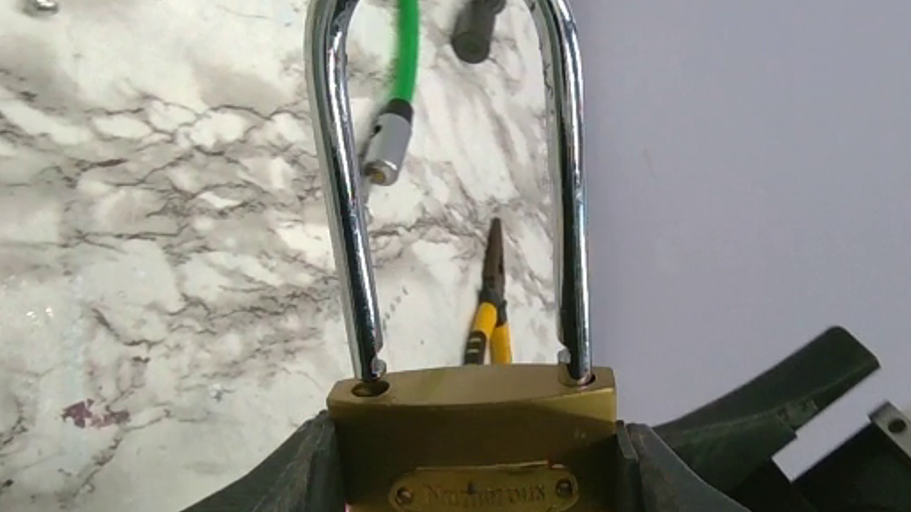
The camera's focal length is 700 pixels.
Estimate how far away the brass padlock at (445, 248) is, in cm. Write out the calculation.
Real size: about 4.5 cm
Endpoints: (335, 256), (586, 240)
Size in the image = sqrt((586 - 335)^2 + (256 - 240)^2) = 252 px
Distance = focal length * real size / size in the image = 700 * 4.5 / 252 = 12.5 cm
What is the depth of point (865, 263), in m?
0.691
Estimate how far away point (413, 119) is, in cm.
46.1
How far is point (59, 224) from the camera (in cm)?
23.8
